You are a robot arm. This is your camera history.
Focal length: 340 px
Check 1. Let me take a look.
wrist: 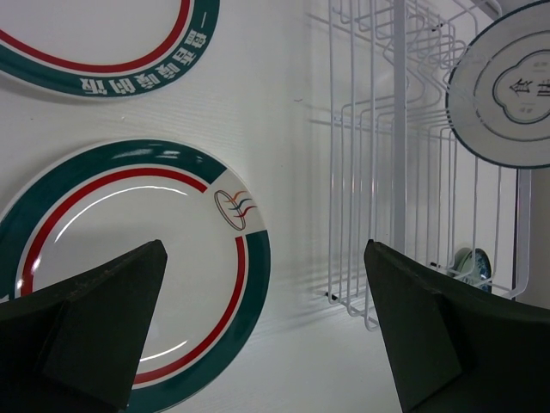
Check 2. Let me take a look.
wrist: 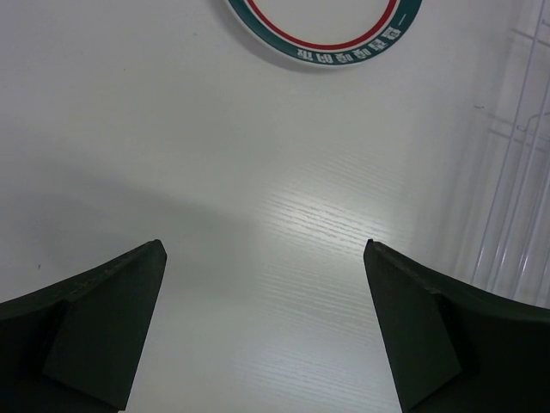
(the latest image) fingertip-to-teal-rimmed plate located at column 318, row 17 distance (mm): 256
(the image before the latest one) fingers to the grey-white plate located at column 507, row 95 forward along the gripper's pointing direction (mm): 260
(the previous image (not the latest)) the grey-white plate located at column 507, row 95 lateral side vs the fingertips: right
